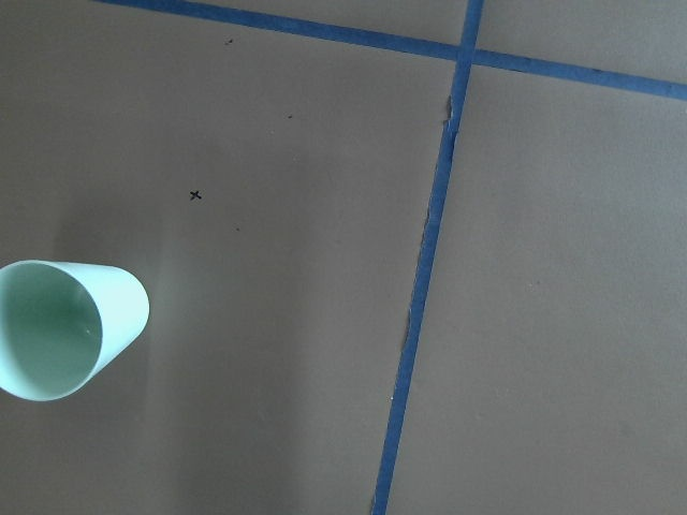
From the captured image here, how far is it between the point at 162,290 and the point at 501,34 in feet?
0.950

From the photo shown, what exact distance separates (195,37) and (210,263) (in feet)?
0.506

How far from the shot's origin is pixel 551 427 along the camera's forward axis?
0.347 meters

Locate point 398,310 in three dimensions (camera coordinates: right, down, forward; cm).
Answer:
(3.7, 3.8, 34.5)

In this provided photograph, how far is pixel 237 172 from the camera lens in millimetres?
341

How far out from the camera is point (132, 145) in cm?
34.2

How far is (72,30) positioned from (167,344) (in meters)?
0.226

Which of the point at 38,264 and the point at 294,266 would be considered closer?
the point at 38,264

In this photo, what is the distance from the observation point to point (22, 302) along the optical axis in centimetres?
29.8

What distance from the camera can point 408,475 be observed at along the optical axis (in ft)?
1.156

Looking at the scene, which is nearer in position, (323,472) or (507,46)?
(507,46)

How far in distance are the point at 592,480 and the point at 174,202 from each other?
13.85 inches

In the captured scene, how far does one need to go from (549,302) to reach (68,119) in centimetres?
35.5

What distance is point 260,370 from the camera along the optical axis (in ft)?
1.148

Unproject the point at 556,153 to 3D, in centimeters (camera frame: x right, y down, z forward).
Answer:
(14.3, -6.9, 33.5)

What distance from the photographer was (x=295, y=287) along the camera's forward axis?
1.134ft

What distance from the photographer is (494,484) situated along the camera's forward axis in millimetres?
351

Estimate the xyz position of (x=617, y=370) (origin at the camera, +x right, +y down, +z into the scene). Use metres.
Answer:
(0.189, 0.080, 0.344)

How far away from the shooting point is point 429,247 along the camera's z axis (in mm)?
342

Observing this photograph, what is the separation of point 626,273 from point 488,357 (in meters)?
0.110

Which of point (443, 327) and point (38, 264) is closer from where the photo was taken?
point (38, 264)
